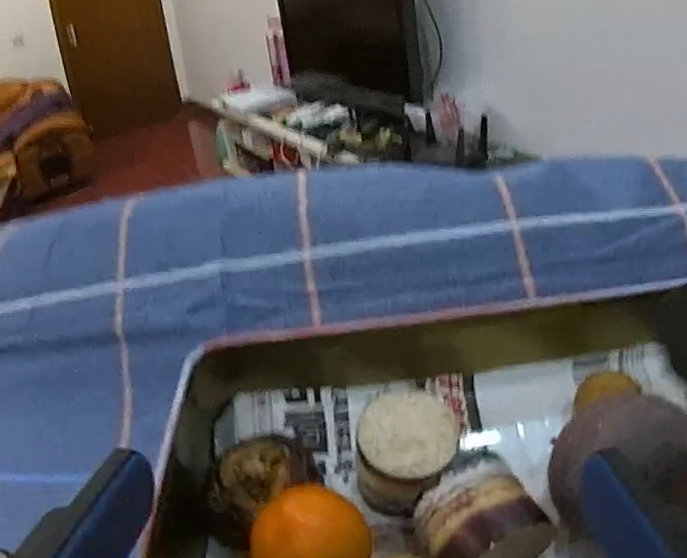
1. In three-dimensional space, how far apart are the spot at pixel x=399, y=105 and the spot at pixel x=481, y=290? No need to be exact. Spell it out.
One thousand three hundred twenty-four millimetres
2. Does the spot at pixel x=399, y=105 appear deeper in the image than the spot at pixel x=485, y=187? Return a boolean.
True
3. If you measured from the camera, would the spot at pixel x=597, y=80 or the spot at pixel x=145, y=420 be closer?
The spot at pixel x=145, y=420
4. Tell which is farther away: the spot at pixel x=481, y=290 or the spot at pixel x=63, y=147.
The spot at pixel x=63, y=147
5. Give the depth of the spot at pixel x=29, y=467 relative to the camera. No need to be exact. Spell it out.
One hundred eighty-eight millimetres
